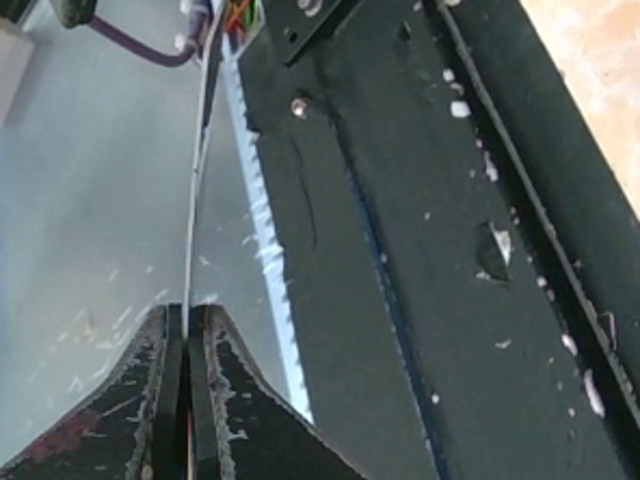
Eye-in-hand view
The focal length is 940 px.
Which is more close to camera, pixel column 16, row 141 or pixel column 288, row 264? Of pixel column 16, row 141 and pixel column 288, row 264, nearest the camera position is pixel column 288, row 264.
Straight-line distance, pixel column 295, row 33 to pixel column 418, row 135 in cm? Going straight from pixel column 295, row 33 to pixel column 418, row 135 covers 11.4 cm.
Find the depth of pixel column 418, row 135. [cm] The range from the camera to pixel column 418, row 135 is 37.9 cm.
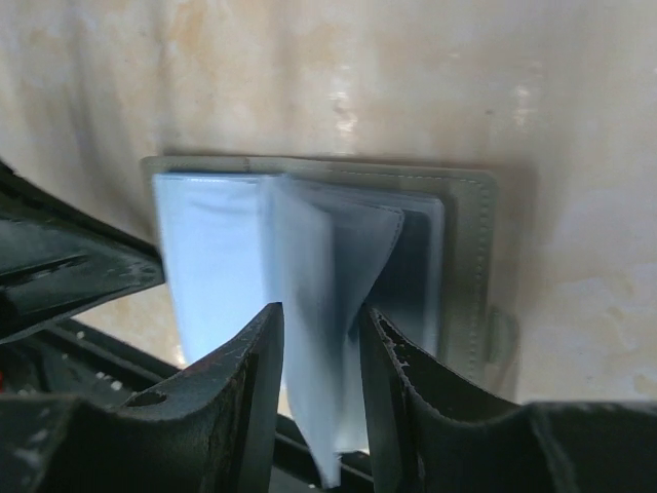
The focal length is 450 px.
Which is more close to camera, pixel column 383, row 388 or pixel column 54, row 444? Of pixel column 383, row 388 and pixel column 54, row 444, nearest the camera position is pixel column 54, row 444.
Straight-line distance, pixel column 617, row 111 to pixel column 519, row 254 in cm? Going straight from pixel column 617, row 111 to pixel column 519, row 254 covers 4.7 cm.
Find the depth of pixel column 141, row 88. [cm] The range from the camera to pixel column 141, row 88 is 20.7 cm.
